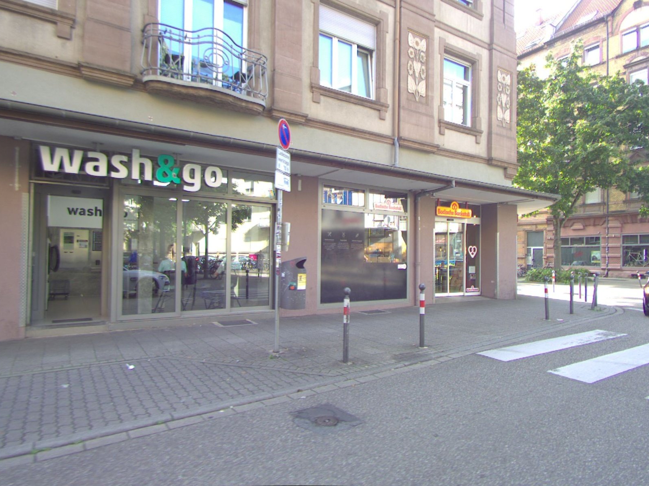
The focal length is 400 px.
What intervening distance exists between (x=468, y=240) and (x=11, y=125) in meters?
14.8

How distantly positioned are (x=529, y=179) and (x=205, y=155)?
21.4m

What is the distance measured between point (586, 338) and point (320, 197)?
6.47 meters

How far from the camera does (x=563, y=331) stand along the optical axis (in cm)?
753

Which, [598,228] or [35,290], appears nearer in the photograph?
[35,290]

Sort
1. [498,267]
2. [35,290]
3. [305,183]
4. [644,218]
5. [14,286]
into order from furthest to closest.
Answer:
[644,218]
[498,267]
[305,183]
[35,290]
[14,286]

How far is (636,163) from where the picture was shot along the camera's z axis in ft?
95.7

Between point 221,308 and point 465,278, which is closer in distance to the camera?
point 221,308

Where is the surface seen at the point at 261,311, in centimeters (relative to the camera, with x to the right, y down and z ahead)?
(-130, 137, 817)

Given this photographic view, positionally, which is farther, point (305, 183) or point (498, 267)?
point (498, 267)

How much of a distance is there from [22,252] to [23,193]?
34.4 inches

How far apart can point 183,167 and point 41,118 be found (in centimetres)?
215

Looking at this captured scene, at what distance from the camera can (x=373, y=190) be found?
11338mm

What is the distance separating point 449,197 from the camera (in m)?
12.6

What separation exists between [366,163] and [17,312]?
261 inches

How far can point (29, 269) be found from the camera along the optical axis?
6515 mm

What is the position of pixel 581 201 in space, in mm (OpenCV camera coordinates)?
(19706, -3102, 31951)

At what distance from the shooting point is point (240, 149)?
6828 millimetres

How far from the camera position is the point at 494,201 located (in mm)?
12887

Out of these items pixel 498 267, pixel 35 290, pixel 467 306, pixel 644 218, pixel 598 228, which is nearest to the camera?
pixel 35 290

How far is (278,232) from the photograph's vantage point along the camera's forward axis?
5693 millimetres

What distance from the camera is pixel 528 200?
1315 cm

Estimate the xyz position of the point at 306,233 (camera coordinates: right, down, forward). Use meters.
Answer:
(-0.41, -0.21, 8.84)
